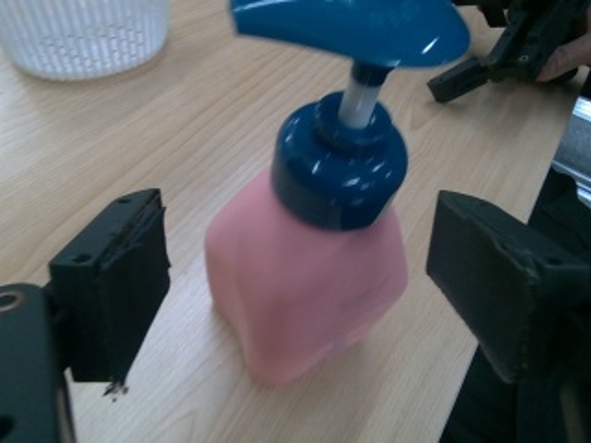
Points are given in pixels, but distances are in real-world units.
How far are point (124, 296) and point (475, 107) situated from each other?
1.131ft

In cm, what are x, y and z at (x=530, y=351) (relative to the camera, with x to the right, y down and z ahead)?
(4.5, 2.5, 7.8)

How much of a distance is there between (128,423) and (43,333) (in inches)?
5.58

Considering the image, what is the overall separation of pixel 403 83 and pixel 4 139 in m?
0.31

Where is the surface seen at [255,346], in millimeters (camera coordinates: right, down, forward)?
(-16, 51, 163)

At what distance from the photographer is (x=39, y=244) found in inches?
8.55

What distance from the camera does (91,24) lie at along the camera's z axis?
26.0 cm

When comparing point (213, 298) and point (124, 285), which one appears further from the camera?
point (213, 298)

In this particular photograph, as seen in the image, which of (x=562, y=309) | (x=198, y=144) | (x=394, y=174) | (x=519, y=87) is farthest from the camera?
(x=519, y=87)

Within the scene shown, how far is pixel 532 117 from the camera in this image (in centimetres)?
35.2

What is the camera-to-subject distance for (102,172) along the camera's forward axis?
9.91 inches

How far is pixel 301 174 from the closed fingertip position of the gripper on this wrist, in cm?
1.6

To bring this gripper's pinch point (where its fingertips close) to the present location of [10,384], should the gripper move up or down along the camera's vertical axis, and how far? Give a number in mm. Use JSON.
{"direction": "down", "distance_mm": 20}

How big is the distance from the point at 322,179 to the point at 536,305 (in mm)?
59

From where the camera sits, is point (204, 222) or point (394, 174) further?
point (204, 222)

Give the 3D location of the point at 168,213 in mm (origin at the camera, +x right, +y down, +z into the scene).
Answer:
(-78, -5, 243)

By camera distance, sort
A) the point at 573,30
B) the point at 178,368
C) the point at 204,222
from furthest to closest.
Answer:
the point at 573,30 → the point at 204,222 → the point at 178,368

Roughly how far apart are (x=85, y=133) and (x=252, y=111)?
0.12 metres

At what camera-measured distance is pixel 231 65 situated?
13.08 inches

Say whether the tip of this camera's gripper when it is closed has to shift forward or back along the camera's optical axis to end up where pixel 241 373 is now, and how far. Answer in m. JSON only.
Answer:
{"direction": "forward", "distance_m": 0.085}

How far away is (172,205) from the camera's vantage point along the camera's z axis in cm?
24.6

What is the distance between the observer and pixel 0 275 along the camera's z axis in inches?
8.04

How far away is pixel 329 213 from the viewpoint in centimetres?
11.9

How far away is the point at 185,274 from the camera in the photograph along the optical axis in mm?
222

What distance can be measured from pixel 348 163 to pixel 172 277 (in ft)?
0.47

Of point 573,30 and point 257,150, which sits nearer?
point 257,150

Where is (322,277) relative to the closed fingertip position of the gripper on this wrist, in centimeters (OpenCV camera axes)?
(0.5, 1.7, 2.2)
